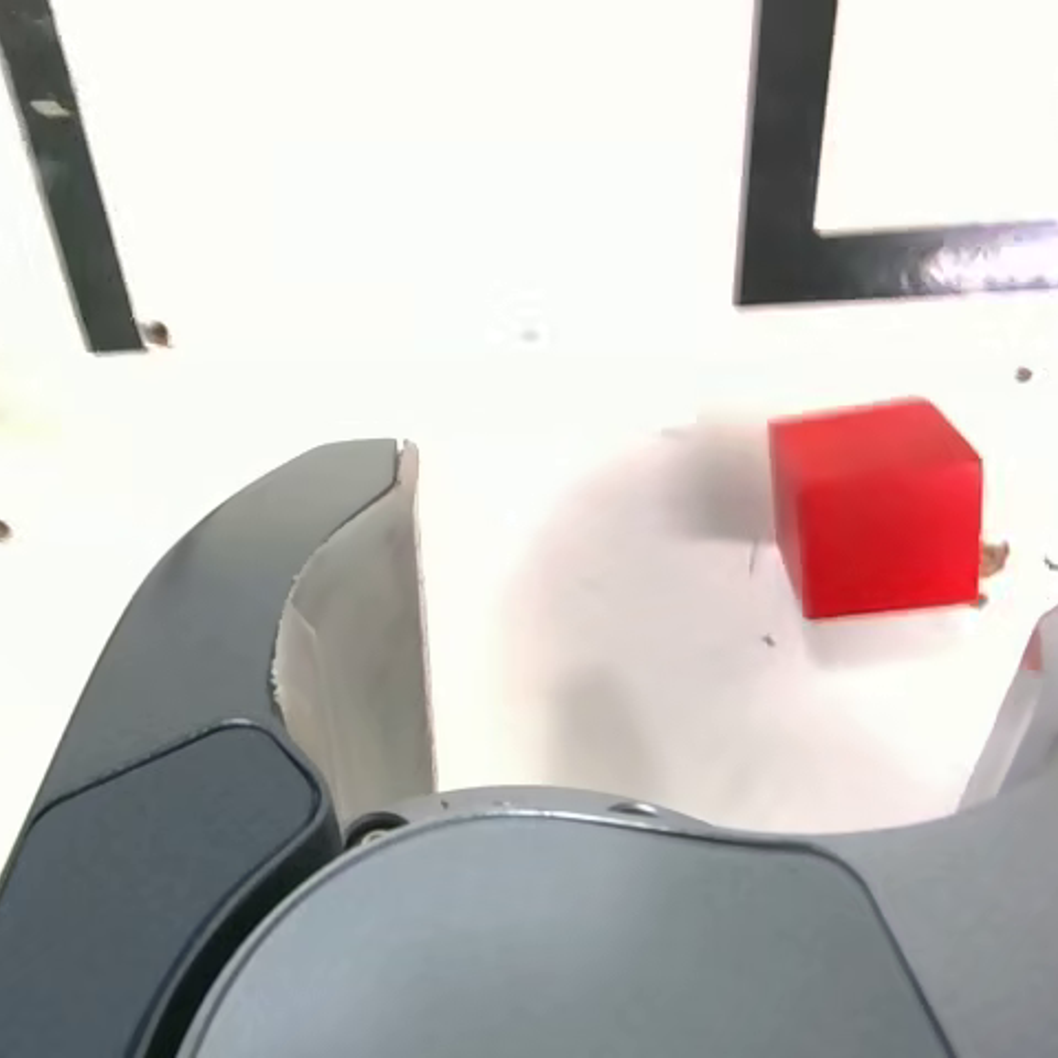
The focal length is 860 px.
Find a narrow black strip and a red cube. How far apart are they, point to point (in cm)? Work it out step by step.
Narrow black strip: at (78, 247), depth ≈ 24.8 cm
Red cube: at (878, 486), depth ≈ 19.3 cm
Difference across the image ≈ 21.4 cm
Depth difference = 24.8 - 19.3 = 5.5 cm
Straight-line distance = √(difference across the image² + depth difference²) = √(21.4² + 5.5²) = 22.1 cm
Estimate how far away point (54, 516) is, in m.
0.30
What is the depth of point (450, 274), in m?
0.23
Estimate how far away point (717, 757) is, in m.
0.30
